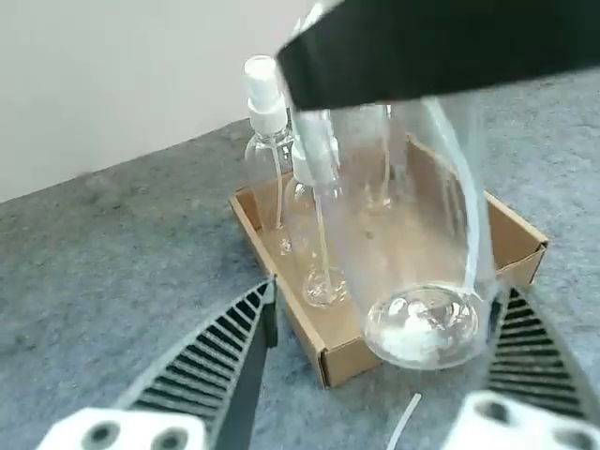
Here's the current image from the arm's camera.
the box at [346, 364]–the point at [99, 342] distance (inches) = 6.5
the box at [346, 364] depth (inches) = 8.9
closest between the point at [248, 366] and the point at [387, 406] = point at [248, 366]
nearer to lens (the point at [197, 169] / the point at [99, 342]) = point at [99, 342]
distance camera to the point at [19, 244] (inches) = 14.4
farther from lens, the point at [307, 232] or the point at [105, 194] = point at [105, 194]
